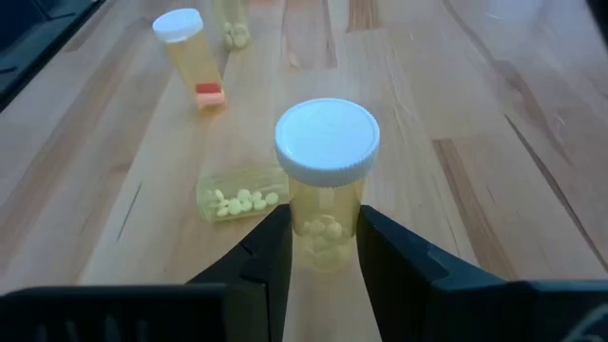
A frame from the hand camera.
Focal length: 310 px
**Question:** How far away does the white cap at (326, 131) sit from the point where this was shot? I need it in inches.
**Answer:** Roughly 3.1 inches.

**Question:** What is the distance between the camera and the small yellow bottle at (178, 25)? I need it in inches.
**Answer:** Roughly 6.7 inches.

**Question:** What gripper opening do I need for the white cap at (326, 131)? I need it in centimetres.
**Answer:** Roughly 2.6 centimetres.

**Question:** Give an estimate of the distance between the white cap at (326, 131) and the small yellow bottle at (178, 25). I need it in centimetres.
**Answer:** Roughly 13.5 centimetres.

